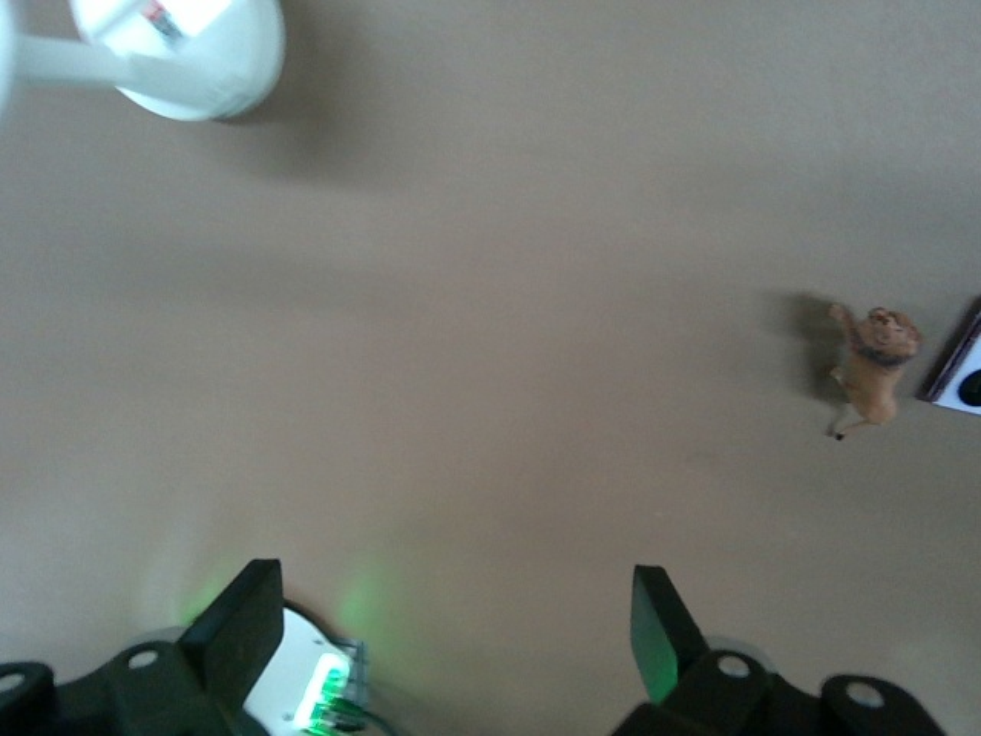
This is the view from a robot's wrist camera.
jaw alignment to the phone:
Right by 13.2 inches; up by 2.0 inches.
jaws-to-lion statue translation:
Right by 9.8 inches; up by 2.1 inches; forward by 8.4 inches.
forward gripper travel left to the phone:
10.1 inches.
